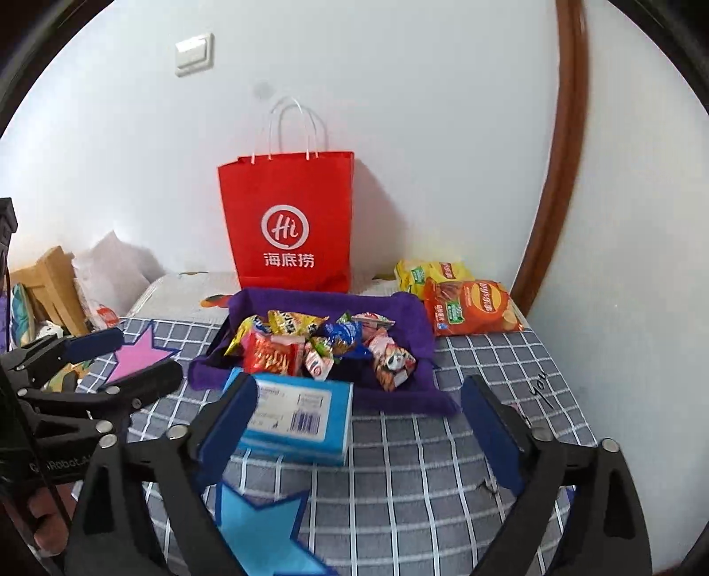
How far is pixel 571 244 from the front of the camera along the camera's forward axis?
1.596 ft

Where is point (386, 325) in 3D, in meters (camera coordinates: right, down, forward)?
(0.042, 0.038, 0.441)

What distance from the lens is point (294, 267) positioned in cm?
49.4

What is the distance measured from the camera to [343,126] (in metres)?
0.44

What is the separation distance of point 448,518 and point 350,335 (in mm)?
266

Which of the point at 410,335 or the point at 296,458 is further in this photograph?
the point at 410,335

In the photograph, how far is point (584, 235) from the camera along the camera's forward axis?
438 millimetres

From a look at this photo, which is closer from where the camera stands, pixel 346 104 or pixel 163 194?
pixel 346 104

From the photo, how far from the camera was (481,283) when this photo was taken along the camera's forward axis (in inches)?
19.25

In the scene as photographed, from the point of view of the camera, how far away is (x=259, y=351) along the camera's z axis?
323mm

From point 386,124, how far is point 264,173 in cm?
24.9

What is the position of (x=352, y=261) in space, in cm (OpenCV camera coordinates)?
(-1.8, -9.3, 62.7)

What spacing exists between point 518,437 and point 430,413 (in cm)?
29.9

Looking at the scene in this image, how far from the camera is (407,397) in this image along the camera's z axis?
33.0cm

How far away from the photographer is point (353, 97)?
40.1cm

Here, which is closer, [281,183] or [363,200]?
[281,183]

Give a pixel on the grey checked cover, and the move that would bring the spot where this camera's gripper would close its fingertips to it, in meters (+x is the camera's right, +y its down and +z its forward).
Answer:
[443,465], offset (0.102, 0.165, 0.151)

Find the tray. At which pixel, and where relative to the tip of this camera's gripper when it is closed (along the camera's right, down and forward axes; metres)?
(414, 399), offset (0.068, 0.090, 0.202)

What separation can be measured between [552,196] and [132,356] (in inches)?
37.51
